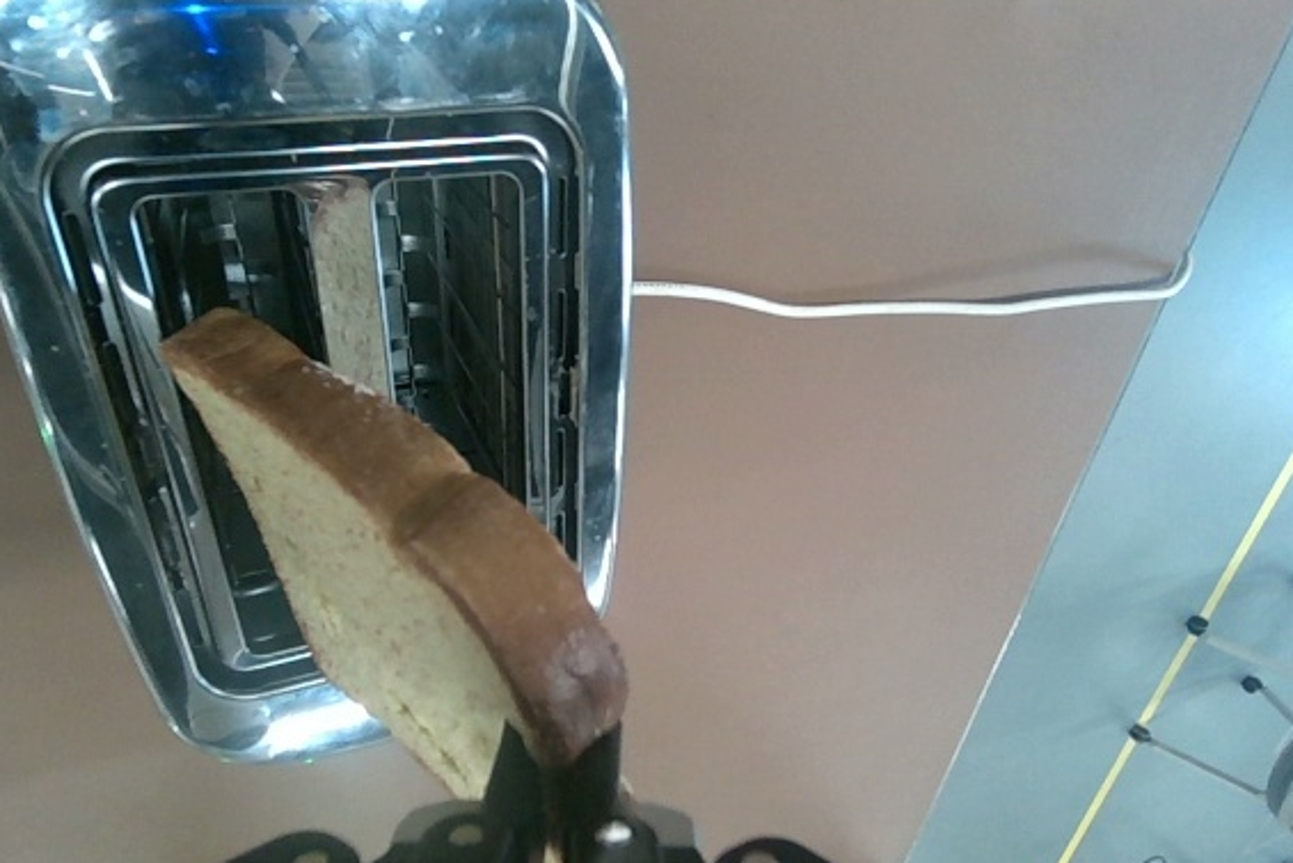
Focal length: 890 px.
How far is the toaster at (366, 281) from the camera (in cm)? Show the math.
Real span ≈ 15.1 cm
Endpoints: (23, 373), (627, 212)
Span in the image = sqrt((627 - 23)^2 + (373 - 212)^2) = 625 px
Depth = focal length * real span / span in the image = 890 * 15.1 / 625 = 21.5 cm
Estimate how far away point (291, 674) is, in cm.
27.2
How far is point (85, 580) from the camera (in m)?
0.427
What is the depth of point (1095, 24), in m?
0.489
